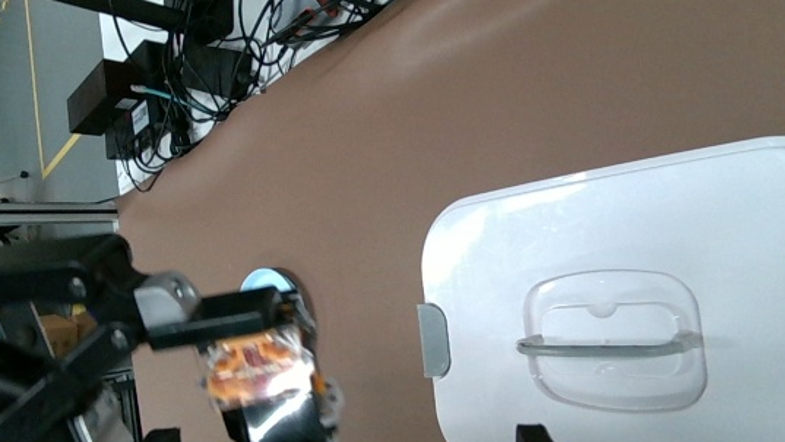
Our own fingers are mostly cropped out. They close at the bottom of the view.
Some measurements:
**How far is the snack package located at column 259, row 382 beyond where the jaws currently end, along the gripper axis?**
Estimated 0.048 m.

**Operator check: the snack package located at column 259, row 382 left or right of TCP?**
Left.

